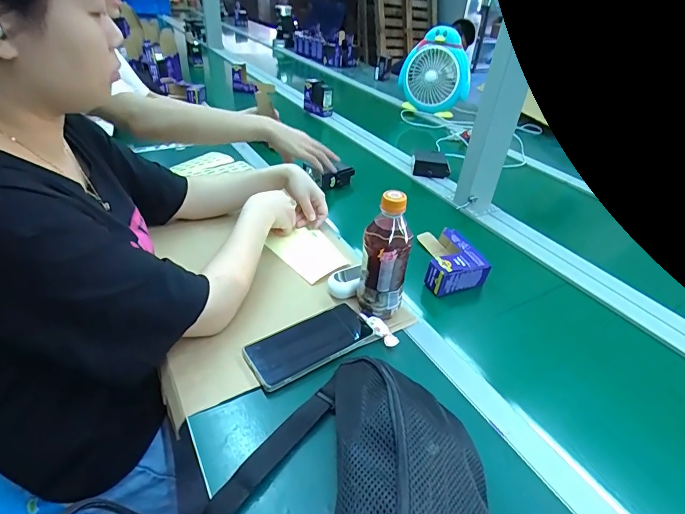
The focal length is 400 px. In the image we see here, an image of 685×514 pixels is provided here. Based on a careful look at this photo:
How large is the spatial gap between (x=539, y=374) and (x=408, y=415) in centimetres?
64.3

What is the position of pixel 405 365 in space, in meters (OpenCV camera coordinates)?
(0.082, 0.141, 0.526)

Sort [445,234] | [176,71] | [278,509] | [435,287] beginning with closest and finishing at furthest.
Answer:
[278,509] < [435,287] < [445,234] < [176,71]

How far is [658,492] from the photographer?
713 millimetres

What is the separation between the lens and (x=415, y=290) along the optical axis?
67.7 cm

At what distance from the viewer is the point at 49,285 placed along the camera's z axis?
38.4cm

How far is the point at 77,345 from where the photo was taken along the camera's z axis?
42.6 centimetres

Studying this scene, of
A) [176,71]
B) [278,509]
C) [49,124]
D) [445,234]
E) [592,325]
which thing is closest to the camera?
[278,509]

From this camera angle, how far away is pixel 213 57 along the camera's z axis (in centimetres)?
205.7

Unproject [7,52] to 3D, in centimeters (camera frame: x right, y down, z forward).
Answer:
(-31.3, -19.1, 37.6)

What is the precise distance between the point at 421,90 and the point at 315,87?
40.5 cm

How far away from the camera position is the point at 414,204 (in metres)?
1.01

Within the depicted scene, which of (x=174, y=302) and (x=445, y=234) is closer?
(x=174, y=302)

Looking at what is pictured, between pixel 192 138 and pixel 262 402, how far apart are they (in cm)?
59.0

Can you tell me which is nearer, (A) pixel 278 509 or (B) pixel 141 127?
(A) pixel 278 509

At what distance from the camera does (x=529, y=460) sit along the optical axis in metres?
0.42

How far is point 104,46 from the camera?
44.5 cm

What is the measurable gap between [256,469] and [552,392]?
709 mm

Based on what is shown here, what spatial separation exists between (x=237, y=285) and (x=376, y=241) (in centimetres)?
19.4

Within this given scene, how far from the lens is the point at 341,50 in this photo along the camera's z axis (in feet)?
6.52

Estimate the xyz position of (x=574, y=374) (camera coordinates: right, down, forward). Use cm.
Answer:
(48.2, 24.5, 83.7)

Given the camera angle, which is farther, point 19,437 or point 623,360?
point 623,360

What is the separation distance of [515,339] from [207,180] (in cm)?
74.1
